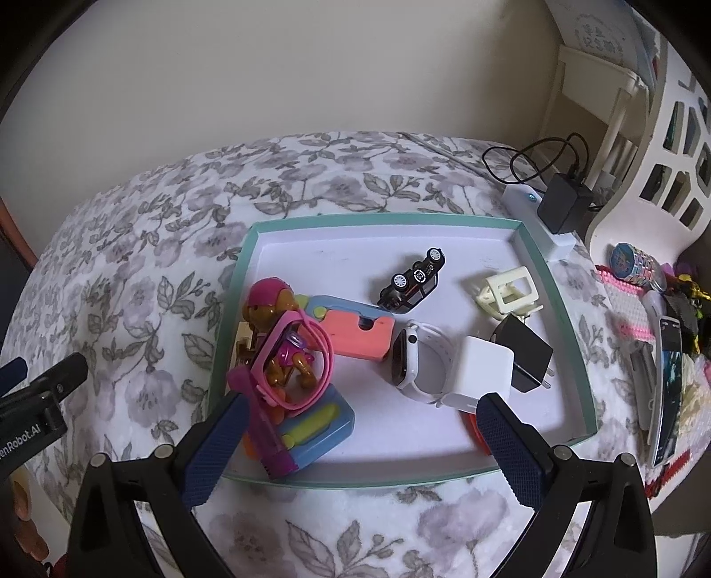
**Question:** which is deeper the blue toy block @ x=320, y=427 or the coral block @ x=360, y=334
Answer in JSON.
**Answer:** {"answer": "coral block"}

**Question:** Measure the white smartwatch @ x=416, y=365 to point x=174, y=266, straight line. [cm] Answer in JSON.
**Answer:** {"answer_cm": 29.6}

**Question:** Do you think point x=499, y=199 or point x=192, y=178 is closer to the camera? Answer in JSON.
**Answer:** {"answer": "point x=499, y=199"}

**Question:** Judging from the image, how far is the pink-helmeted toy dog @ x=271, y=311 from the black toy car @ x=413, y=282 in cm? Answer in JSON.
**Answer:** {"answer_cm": 10.9}

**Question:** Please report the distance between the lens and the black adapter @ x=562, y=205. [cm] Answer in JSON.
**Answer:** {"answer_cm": 21.9}

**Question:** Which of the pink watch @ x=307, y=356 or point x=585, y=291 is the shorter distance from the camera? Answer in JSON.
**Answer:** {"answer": "pink watch @ x=307, y=356"}

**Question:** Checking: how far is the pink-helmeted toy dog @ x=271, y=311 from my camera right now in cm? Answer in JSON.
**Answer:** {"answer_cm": 18.0}

